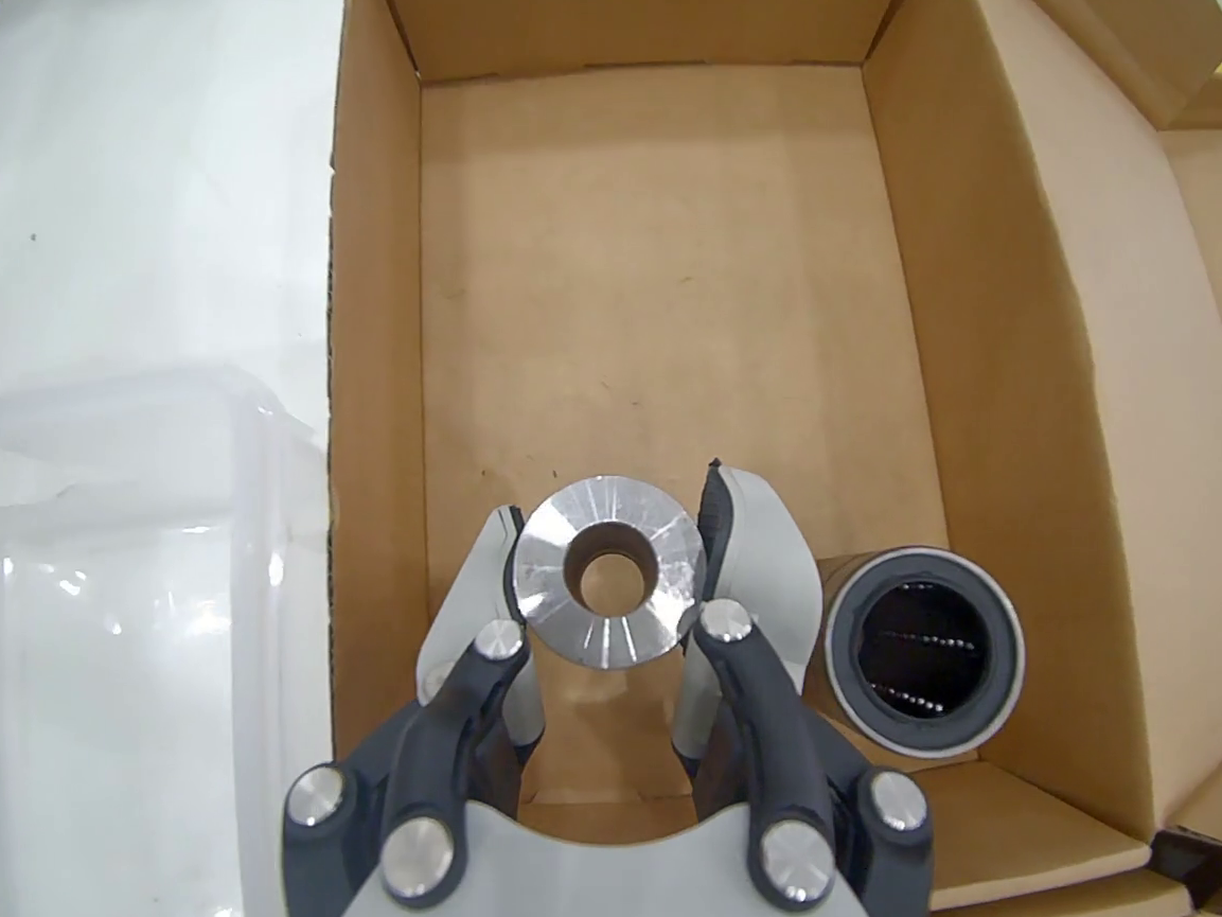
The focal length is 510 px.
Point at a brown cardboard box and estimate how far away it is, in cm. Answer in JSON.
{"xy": [951, 256], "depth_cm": 18.0}
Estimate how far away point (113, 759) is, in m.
0.183
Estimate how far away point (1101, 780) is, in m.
0.134
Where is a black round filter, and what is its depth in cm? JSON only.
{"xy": [923, 633], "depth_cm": 13.4}
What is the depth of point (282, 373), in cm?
20.3
